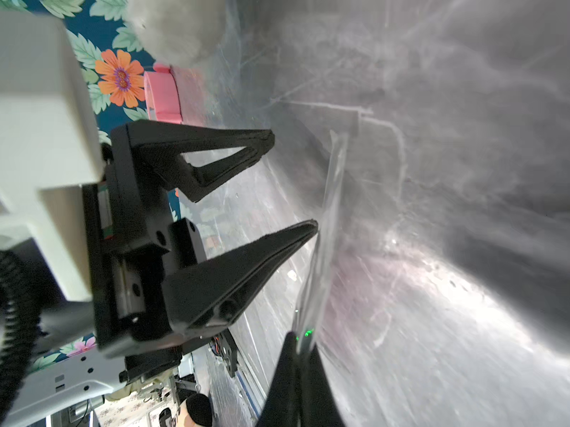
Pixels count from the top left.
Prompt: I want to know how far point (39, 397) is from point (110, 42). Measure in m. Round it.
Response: ~0.58 m

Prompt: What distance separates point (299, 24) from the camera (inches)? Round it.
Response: 6 in.

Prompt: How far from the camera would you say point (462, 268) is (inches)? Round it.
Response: It's roughly 4 in from the lens.

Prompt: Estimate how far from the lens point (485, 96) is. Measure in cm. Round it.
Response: The depth is 8 cm.

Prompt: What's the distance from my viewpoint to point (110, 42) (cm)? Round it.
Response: Roughly 50 cm.

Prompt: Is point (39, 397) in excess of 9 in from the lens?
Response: yes

